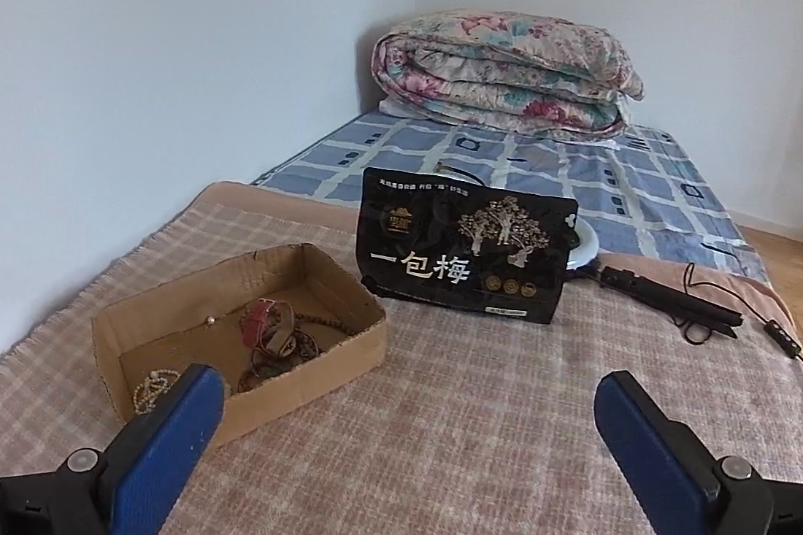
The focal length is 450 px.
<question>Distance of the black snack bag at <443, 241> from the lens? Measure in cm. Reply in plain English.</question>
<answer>Seen from the camera, the black snack bag at <443, 241> lies at a depth of 49.6cm.</answer>
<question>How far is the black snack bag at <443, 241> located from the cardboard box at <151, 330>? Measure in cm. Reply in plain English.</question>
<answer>distance from the black snack bag at <443, 241> to the cardboard box at <151, 330> is roughly 33.6cm</answer>
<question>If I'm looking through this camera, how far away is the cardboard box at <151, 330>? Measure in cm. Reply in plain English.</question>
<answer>The range from the camera to the cardboard box at <151, 330> is 41.9cm.</answer>
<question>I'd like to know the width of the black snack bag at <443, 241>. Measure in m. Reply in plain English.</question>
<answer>The breadth of the black snack bag at <443, 241> is about 0.144m.</answer>
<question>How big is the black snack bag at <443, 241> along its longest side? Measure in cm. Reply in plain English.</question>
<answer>The estimate for the length of the black snack bag at <443, 241> is 23.6cm.</answer>
